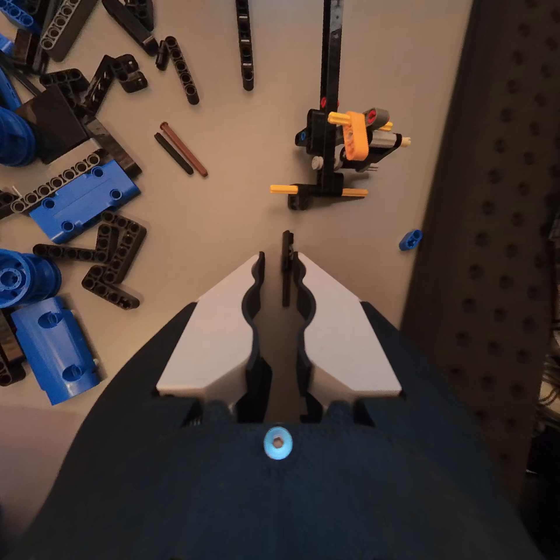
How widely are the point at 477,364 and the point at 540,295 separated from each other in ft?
0.214

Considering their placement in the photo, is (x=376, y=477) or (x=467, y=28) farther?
(x=467, y=28)

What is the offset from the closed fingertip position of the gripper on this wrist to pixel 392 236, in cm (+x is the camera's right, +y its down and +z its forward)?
(8.0, -1.6, 1.5)

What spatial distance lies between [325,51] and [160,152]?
0.373 ft

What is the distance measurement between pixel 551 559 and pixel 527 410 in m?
0.225

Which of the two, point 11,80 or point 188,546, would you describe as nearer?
point 188,546

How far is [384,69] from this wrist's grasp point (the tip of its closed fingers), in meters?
0.159

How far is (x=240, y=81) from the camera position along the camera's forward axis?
0.159 metres

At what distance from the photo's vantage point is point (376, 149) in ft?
0.435

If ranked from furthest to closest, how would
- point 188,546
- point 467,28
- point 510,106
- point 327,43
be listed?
point 467,28 → point 510,106 → point 327,43 → point 188,546

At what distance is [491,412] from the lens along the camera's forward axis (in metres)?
0.146

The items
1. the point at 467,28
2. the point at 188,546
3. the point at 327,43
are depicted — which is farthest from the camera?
the point at 467,28

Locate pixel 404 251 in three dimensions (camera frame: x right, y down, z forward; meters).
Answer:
(0.089, -0.020, 0.167)

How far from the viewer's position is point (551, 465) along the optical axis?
0.882ft

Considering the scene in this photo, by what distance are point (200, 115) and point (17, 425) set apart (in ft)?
0.707

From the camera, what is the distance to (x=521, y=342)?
15.1 centimetres

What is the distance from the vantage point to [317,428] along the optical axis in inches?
2.03

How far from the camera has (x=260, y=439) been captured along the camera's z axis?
0.050 metres

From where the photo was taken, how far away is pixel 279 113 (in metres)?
0.161

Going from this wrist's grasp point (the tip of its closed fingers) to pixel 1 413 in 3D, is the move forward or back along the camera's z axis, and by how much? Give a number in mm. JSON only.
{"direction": "back", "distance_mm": 18}

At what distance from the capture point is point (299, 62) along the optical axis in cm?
16.4

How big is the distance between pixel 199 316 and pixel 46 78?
0.177 metres

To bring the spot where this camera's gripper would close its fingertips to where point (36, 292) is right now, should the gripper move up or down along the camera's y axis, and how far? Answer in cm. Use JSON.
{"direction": "down", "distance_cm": 2.2}

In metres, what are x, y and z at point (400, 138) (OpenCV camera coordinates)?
(0.065, -0.076, 0.126)

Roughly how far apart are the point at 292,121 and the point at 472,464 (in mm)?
189

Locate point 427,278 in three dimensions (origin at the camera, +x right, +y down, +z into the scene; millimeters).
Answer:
(98, -1, 156)

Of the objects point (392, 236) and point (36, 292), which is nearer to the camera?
point (36, 292)
